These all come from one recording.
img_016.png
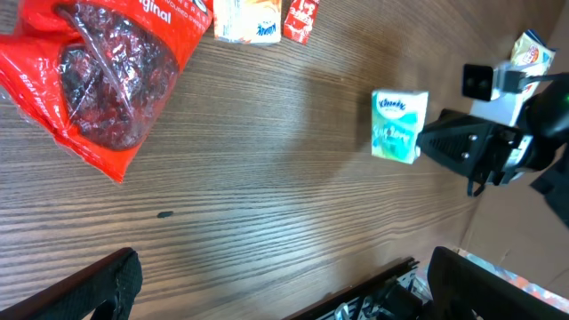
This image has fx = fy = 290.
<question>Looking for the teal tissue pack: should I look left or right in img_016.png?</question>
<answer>right</answer>
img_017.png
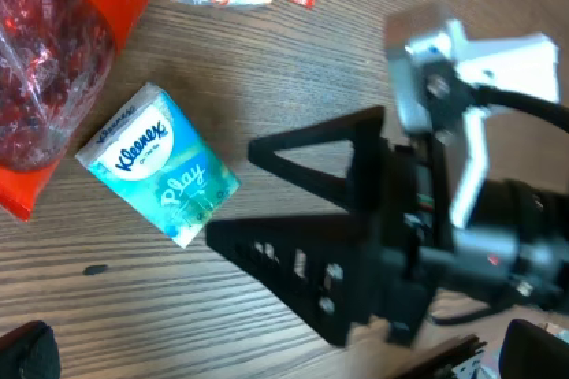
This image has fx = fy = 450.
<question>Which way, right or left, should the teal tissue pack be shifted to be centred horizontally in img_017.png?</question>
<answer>right</answer>
